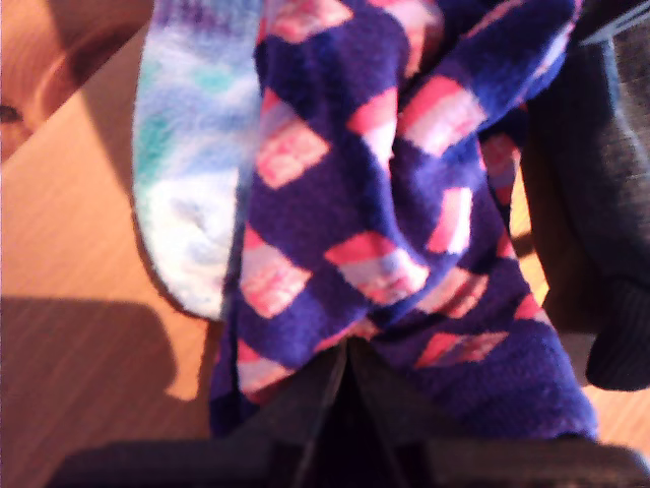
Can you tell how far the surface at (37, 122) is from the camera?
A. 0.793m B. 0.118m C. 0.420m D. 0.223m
B. 0.118m
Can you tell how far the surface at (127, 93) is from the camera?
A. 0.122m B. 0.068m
A. 0.122m
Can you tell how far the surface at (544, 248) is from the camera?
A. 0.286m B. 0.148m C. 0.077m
B. 0.148m
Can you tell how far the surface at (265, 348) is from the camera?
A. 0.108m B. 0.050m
A. 0.108m
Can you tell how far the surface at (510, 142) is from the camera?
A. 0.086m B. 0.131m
B. 0.131m
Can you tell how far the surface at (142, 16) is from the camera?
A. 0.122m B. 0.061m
A. 0.122m
